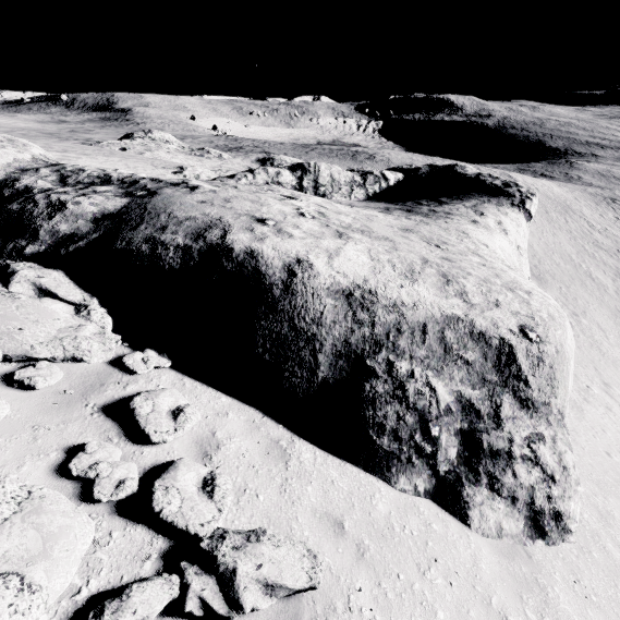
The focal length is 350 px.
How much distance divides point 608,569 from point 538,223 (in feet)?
144

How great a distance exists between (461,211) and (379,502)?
48.7 ft

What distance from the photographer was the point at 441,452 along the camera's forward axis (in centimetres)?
589

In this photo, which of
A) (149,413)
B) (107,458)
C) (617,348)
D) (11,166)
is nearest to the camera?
(107,458)

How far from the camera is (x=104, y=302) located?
6.53 meters

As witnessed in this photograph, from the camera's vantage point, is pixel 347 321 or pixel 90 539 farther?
pixel 347 321

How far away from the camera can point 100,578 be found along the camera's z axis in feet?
10.6

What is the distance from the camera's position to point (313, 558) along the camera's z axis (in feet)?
12.5

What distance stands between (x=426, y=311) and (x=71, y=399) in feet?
19.8

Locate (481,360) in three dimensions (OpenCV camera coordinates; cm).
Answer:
(324, 96, 658)

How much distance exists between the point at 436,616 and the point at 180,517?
3.30m

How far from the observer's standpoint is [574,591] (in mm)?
5165

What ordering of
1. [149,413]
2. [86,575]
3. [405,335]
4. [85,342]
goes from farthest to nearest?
[405,335]
[85,342]
[149,413]
[86,575]

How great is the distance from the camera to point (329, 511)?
4.80m

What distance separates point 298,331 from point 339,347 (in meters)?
0.80

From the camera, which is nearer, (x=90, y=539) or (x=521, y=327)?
(x=90, y=539)

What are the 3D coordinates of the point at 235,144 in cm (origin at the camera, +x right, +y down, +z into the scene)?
(-1348, -3004, 6495)

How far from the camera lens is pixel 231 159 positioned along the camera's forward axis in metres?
35.5

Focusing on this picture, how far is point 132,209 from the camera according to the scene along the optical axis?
7.84 m

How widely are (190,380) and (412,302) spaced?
4360 mm

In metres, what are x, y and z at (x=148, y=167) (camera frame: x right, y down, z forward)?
(-9.75, -8.59, 21.48)

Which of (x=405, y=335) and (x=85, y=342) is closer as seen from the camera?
(x=85, y=342)

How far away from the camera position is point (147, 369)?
5.81m
